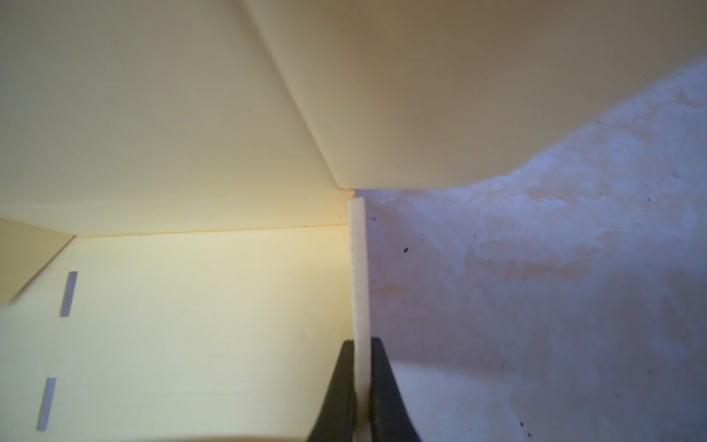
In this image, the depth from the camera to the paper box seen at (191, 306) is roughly 134 mm.
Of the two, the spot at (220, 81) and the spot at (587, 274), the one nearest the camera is the spot at (220, 81).
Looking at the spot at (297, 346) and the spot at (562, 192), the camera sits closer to the spot at (297, 346).
